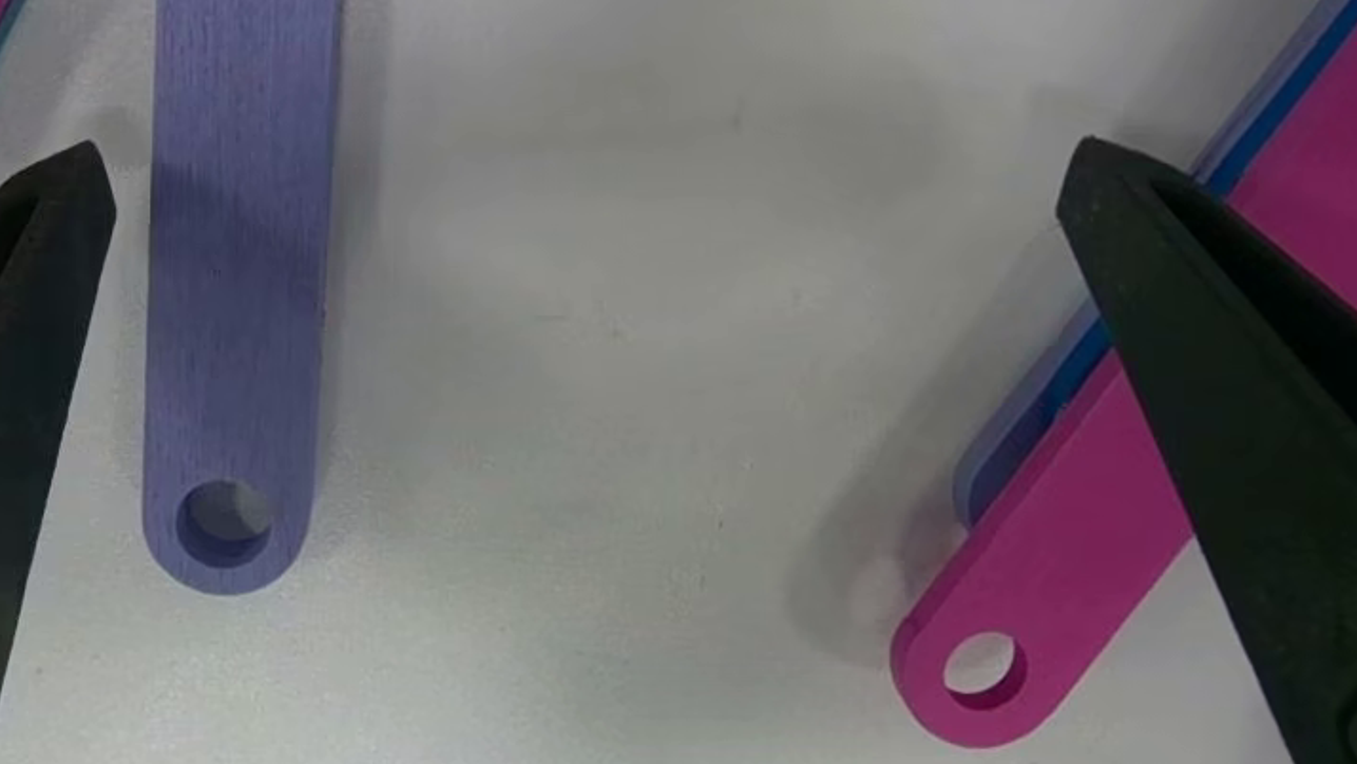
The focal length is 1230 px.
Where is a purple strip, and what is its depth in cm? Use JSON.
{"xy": [242, 175], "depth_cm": 12.6}
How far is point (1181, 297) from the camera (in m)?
0.098
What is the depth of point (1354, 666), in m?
0.080
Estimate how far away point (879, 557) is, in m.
0.146
